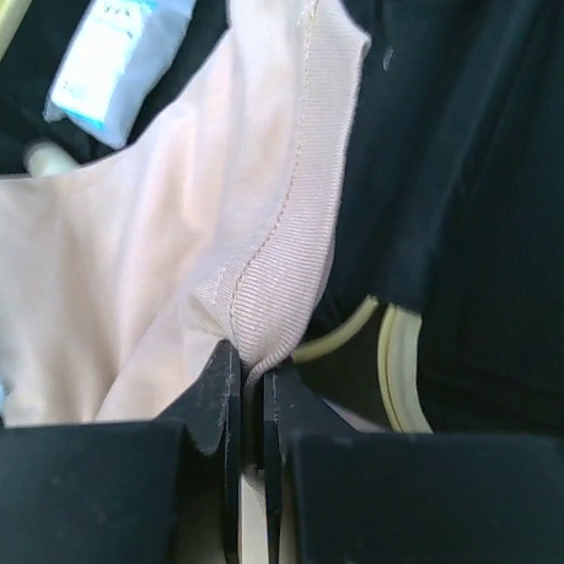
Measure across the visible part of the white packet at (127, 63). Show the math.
Physical size ~ 8.9 cm
Edge pixels: (73, 36), (159, 79)
Size in the image = sqrt((159 - 73)**2 + (79 - 36)**2) = 96 px
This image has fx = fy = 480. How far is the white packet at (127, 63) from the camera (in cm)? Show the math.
Depth = focal length * physical size / size in the image = 480 * 8.9 / 96 = 44.5 cm
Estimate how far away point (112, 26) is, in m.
0.429
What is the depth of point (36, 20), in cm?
43.0
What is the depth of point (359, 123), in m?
0.420
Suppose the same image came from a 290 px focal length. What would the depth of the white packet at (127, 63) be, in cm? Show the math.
Depth = focal length * physical size / size in the image = 290 * 8.9 / 96 = 26.9 cm
